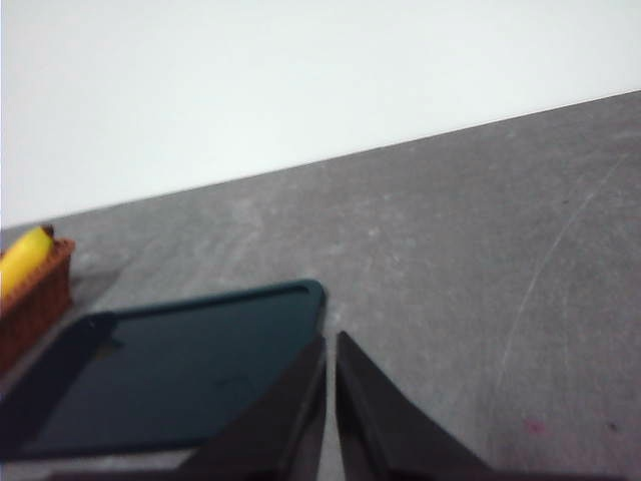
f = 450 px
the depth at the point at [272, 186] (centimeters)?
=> 68.2 cm
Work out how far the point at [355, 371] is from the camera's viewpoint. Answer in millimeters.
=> 97 mm
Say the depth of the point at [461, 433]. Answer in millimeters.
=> 249 mm
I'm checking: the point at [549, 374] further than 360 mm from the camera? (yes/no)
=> no
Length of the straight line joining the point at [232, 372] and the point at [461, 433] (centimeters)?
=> 16.9 cm
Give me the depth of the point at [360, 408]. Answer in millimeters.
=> 84 mm
